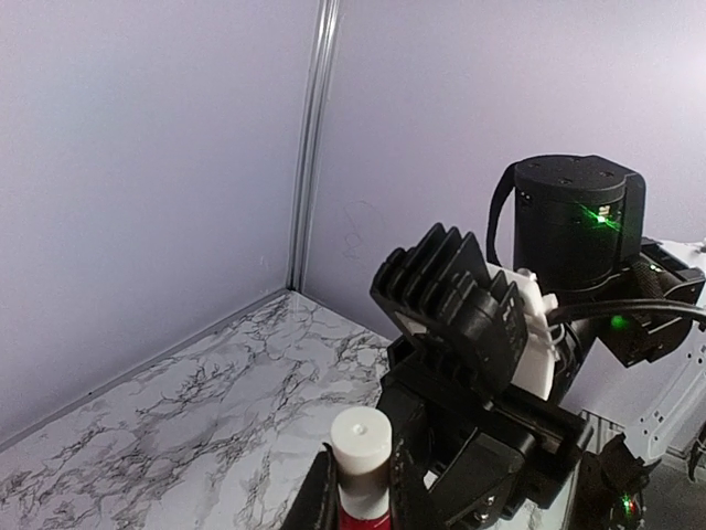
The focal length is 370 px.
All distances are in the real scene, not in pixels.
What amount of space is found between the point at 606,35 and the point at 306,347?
2.514 feet

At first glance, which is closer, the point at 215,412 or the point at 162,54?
the point at 162,54

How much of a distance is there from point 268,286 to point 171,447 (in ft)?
1.521

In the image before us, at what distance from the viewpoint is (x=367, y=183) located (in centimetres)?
74.2

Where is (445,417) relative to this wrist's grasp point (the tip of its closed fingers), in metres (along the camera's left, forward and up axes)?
(-0.034, 0.049, -0.006)

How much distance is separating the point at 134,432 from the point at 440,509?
52.3cm

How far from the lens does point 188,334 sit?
2.221ft

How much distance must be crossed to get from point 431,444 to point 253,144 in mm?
635

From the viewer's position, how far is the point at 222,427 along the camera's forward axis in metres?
0.503

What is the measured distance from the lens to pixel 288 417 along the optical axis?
547 millimetres

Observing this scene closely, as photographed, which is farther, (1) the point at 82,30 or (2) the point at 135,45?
(2) the point at 135,45

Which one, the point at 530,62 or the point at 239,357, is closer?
the point at 530,62

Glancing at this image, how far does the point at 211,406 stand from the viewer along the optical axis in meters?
0.534

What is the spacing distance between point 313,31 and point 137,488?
2.788 feet

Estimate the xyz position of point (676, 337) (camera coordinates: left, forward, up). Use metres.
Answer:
(-0.198, 0.172, -0.041)

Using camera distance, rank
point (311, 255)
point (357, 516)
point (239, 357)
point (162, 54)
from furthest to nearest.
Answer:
point (311, 255)
point (239, 357)
point (162, 54)
point (357, 516)

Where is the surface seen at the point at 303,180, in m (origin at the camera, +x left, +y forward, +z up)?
(0.124, 0.800, 0.202)

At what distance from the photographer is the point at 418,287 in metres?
0.088

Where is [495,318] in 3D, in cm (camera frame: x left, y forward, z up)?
(-3.2, 8.4, -1.1)

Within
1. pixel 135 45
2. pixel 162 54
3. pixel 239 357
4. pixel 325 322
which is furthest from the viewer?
pixel 325 322

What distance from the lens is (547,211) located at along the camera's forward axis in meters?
0.154

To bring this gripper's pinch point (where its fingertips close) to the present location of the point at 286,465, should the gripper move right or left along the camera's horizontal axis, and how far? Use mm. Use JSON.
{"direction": "left", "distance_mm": 104}

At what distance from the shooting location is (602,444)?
0.556m

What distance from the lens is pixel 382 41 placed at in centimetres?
62.2

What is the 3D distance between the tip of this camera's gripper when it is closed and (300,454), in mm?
457

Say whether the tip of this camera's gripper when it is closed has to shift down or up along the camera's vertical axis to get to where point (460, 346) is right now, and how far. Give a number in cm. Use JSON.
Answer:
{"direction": "up", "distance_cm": 3.5}

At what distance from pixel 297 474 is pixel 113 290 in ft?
1.309
